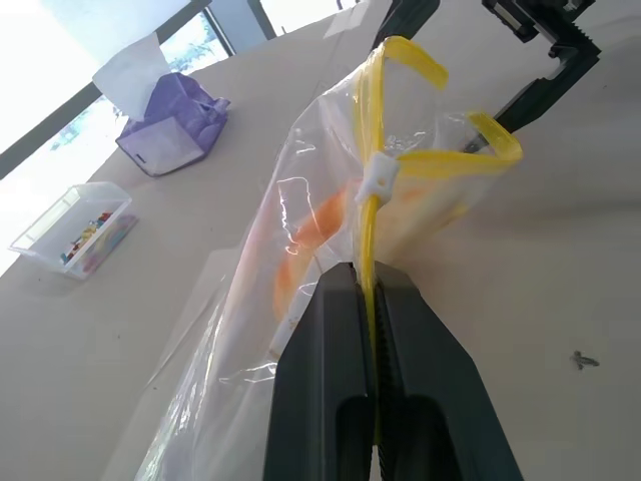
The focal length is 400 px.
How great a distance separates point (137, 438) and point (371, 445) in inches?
8.43

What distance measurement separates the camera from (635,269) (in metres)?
0.163

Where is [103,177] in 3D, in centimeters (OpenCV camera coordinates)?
(-32.0, -9.7, 57.6)

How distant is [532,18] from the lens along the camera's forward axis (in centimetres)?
18.6

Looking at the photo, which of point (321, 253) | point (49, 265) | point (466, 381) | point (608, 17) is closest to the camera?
point (466, 381)

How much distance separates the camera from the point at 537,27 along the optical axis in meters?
0.188

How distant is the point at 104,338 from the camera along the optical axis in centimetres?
30.8

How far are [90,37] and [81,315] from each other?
0.696 meters

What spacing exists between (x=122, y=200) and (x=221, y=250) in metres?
0.174

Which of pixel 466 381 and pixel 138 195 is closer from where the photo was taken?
pixel 466 381

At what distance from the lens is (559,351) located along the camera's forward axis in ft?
0.510

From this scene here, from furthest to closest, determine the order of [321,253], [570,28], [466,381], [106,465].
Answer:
[106,465] > [570,28] > [321,253] > [466,381]

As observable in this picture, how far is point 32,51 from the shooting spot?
0.706 metres

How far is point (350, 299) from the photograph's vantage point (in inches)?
2.92

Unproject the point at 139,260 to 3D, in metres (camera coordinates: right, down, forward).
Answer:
(-0.170, 0.016, 0.370)

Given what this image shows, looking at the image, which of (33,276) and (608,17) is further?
(33,276)

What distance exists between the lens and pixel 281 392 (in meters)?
0.063

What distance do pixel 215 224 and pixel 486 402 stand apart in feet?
1.031

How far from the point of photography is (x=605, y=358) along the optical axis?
0.481 ft

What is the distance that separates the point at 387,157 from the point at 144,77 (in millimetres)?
453

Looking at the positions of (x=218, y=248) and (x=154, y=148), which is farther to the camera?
(x=154, y=148)

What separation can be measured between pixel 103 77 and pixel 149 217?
151 millimetres

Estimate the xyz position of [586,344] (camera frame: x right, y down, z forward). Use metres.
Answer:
(0.105, 0.040, 0.153)
